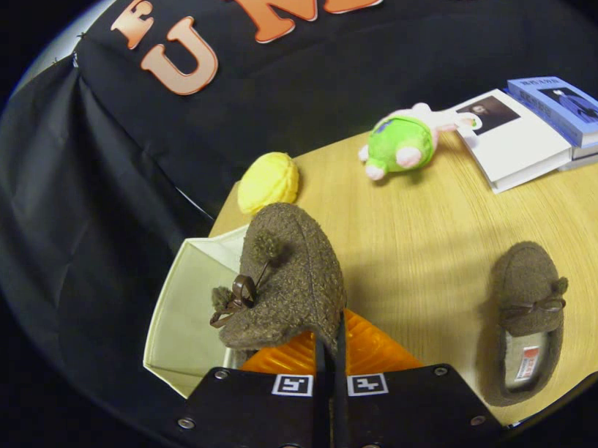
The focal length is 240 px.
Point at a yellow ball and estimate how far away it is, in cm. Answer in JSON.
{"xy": [268, 182], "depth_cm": 50.1}
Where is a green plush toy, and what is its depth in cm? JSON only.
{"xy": [402, 143], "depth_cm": 35.4}
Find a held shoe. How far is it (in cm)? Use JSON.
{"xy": [288, 278], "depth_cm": 12.2}
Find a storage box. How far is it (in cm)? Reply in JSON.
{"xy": [186, 326], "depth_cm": 28.3}
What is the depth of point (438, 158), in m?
0.427
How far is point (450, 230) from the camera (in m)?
0.320
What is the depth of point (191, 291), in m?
0.318
